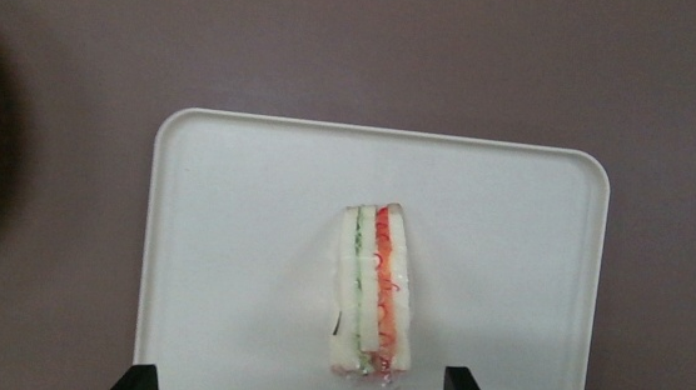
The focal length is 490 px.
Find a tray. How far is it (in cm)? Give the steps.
Position in the image: (225, 236)
Endpoints: (142, 262), (593, 311)
Apparent span = sqrt((593 - 142)**2 + (311 - 262)**2) = 454 px
Actual span ~ 38.5 cm
Depth = focal length * actual span / apparent span = 490 * 38.5 / 454 = 41.6 cm
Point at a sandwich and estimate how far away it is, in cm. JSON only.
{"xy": [371, 290], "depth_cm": 34.9}
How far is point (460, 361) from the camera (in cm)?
41.1
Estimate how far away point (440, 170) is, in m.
0.409
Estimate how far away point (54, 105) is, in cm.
41.4
